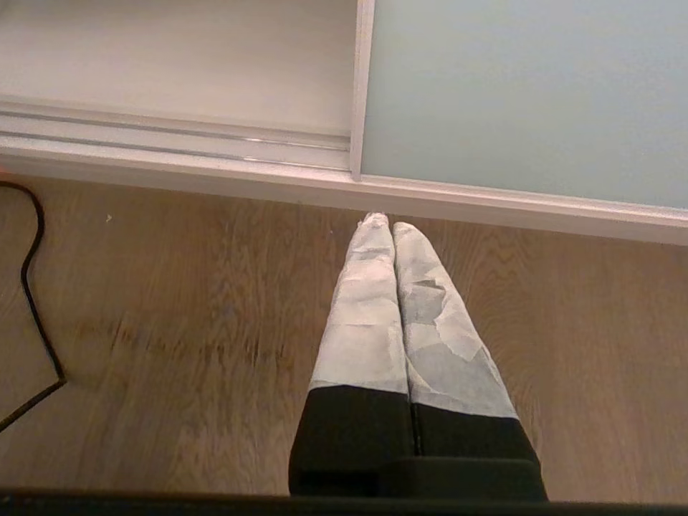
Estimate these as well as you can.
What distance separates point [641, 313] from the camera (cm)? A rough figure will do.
77 cm
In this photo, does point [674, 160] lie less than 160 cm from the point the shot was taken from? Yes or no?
Yes
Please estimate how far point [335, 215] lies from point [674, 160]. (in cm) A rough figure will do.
52 cm
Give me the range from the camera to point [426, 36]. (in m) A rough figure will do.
0.50 m
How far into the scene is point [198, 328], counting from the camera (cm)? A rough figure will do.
73 cm
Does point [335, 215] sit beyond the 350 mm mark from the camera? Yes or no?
Yes
